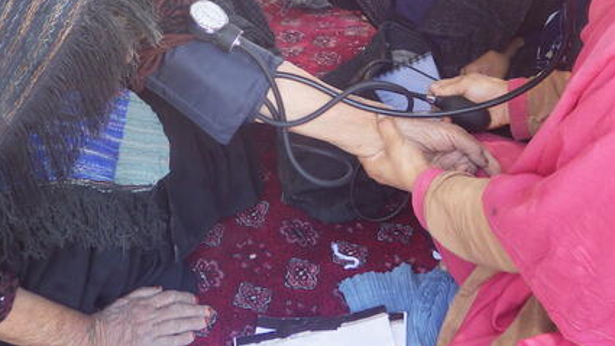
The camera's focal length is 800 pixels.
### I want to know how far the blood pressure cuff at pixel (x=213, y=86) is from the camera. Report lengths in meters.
1.167 meters

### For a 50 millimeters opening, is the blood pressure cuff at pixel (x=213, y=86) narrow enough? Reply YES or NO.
NO

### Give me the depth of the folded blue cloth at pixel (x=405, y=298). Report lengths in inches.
54.4 inches

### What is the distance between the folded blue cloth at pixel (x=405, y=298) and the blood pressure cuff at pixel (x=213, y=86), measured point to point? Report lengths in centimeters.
52.6 centimeters

